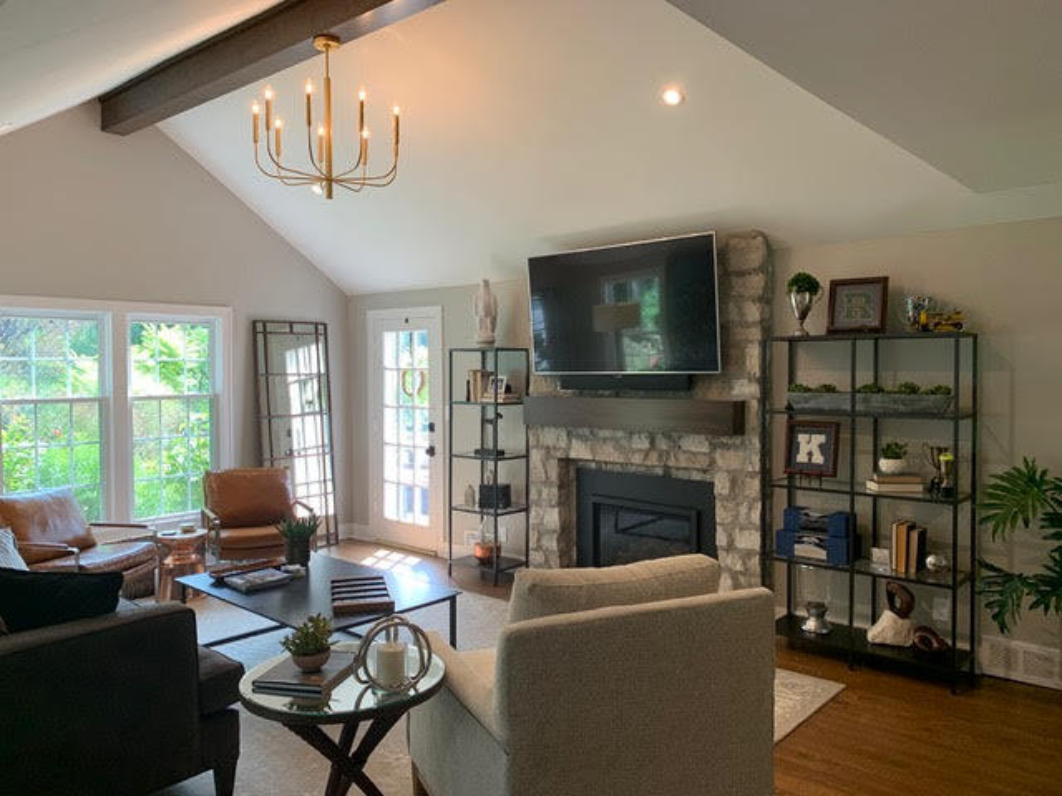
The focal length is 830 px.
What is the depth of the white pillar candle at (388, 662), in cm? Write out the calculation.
Endpoints: (390, 641), (390, 690)
Physical size ≈ 14.7 cm
Apparent size = 690 - 641 = 49 px
Depth = focal length * physical size / apparent size = 830 * 14.7 / 49 = 249.0 cm
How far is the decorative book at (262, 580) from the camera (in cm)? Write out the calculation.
Endpoints: (227, 586), (292, 574)
Physical size ≈ 33.1 cm
Apparent size = sqrt((292 - 227)^2 + (586 - 574)^2) = 66 px
Depth = focal length * physical size / apparent size = 830 * 33.1 / 66 = 416.3 cm
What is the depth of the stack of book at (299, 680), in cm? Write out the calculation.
Endpoints: (251, 686), (352, 668)
Physical size ≈ 31.7 cm
Apparent size = sqrt((352 - 251)^2 + (686 - 668)^2) = 103 px
Depth = focal length * physical size / apparent size = 830 * 31.7 / 103 = 255.4 cm
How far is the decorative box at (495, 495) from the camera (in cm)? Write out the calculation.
Endpoints: (478, 497), (511, 497)
Physical size ≈ 24.3 cm
Apparent size = 511 - 478 = 33 px
Depth = focal length * physical size / apparent size = 830 * 24.3 / 33 = 611.2 cm
